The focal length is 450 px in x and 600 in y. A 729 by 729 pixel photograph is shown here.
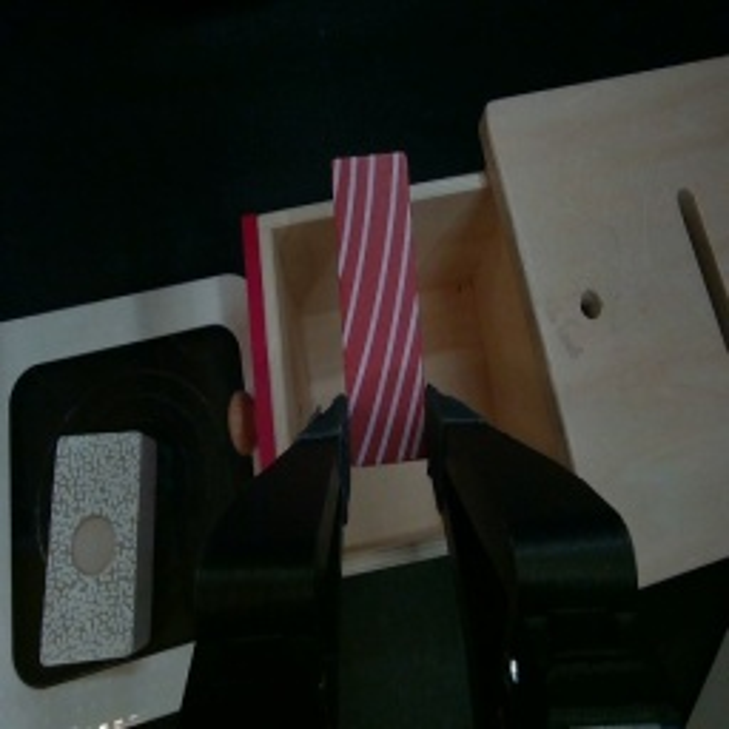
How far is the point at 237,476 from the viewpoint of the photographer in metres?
0.25
